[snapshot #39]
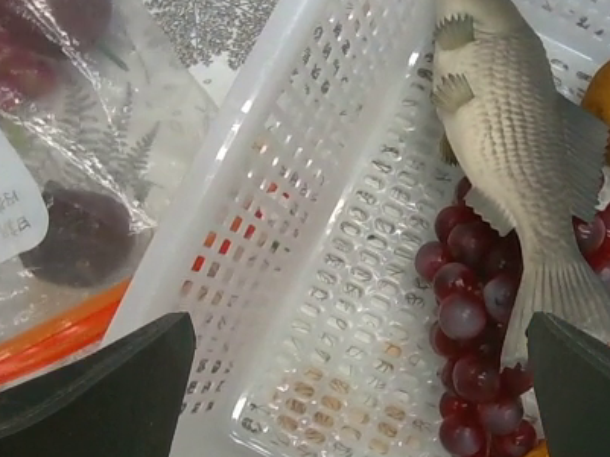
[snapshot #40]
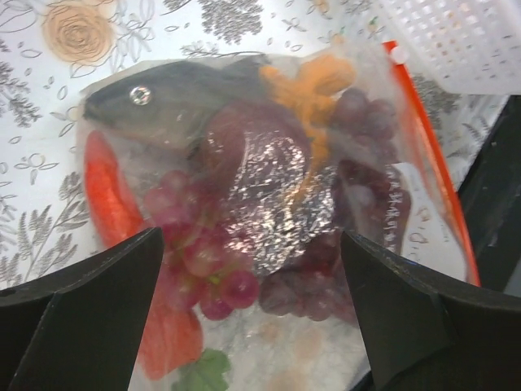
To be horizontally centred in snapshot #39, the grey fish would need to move left.
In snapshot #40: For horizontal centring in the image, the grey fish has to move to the right.
